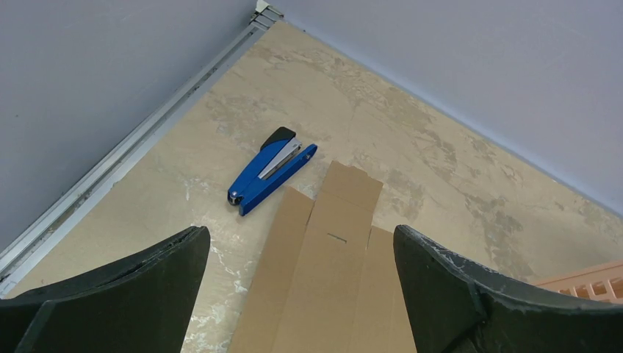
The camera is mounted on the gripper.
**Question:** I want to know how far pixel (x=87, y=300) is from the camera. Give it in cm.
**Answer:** 6.9

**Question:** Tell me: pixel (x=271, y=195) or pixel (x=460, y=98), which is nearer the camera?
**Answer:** pixel (x=271, y=195)

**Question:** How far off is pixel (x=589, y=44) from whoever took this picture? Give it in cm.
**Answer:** 52.2

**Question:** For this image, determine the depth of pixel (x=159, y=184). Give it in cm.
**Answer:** 39.3

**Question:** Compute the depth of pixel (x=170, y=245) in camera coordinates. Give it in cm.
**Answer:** 11.1

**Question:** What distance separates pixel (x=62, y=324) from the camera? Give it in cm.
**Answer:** 6.2

